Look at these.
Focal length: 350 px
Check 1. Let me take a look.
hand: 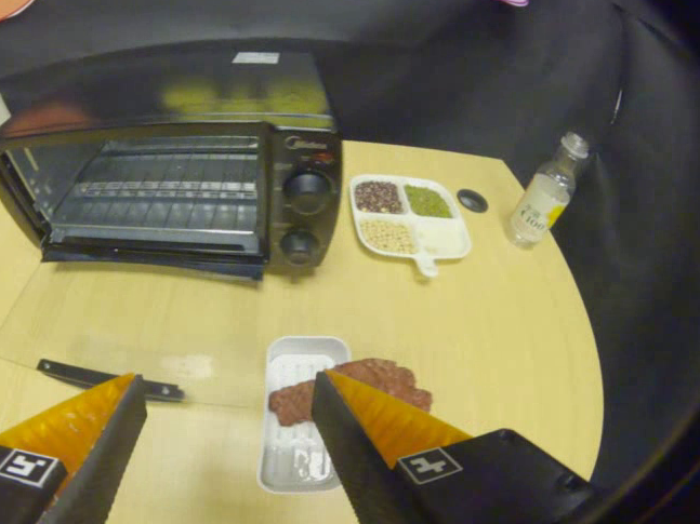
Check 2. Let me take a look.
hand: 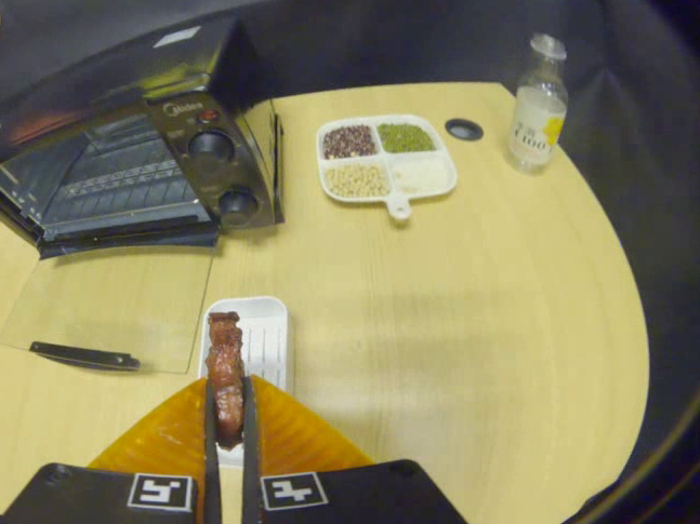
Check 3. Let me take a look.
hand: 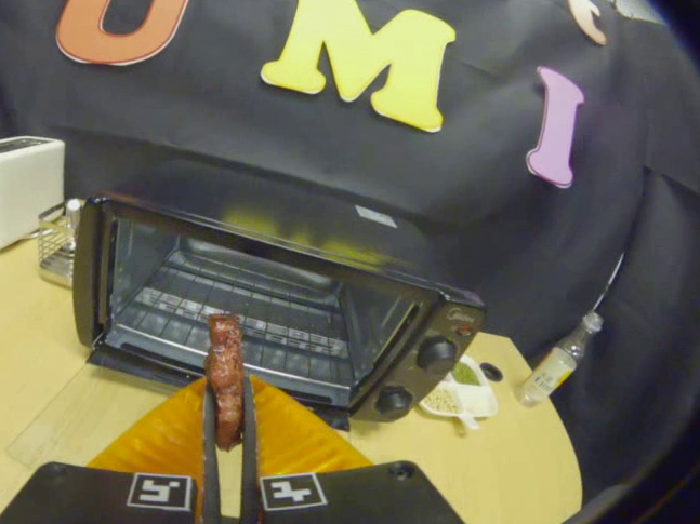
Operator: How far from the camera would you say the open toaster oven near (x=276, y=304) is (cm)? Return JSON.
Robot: {"value_cm": 42.9}
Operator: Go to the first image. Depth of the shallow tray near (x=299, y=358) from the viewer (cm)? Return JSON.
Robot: {"value_cm": 29.0}
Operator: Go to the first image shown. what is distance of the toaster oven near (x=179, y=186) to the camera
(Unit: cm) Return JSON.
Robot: {"value_cm": 38.4}
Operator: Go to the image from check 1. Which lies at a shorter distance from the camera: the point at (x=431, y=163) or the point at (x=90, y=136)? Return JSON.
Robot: {"value": "point at (x=90, y=136)"}
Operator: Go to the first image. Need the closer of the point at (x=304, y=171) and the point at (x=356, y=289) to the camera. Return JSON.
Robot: {"value": "point at (x=304, y=171)"}
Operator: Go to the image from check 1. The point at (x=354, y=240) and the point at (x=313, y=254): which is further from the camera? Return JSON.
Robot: {"value": "point at (x=354, y=240)"}
